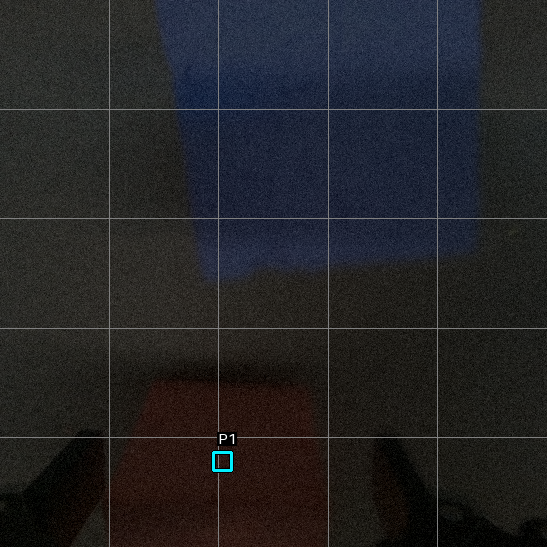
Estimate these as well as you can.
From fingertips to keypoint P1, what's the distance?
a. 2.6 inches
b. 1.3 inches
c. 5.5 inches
b
